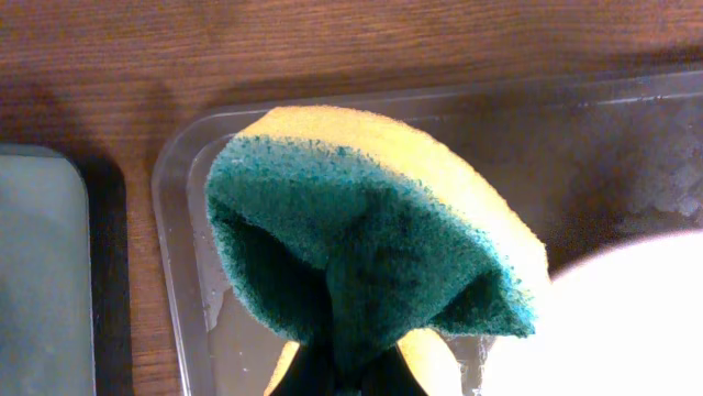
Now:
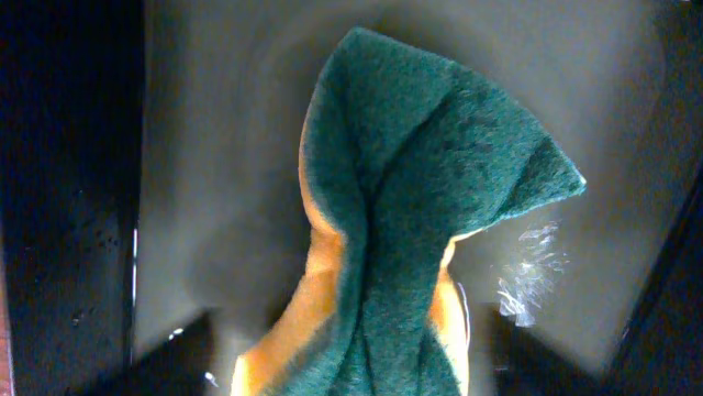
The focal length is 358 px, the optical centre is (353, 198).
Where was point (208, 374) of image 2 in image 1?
on the gripper
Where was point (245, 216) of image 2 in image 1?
out of view
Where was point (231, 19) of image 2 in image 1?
out of view
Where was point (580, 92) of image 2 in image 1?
[68, 200]
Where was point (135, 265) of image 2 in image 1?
out of view
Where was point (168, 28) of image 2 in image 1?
out of view
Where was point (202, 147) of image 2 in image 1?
out of view
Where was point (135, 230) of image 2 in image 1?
out of view
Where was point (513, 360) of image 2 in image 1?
on the gripper
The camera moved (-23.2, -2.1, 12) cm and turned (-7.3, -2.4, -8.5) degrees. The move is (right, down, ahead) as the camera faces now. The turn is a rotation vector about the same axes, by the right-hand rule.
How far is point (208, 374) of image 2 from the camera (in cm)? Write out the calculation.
Match in image 1: it moves with the camera, so can't triangulate
Depth ~ 8.3 cm
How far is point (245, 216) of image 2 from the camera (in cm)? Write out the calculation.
Match in image 1: out of view, so can't triangulate
Depth ~ 12.2 cm
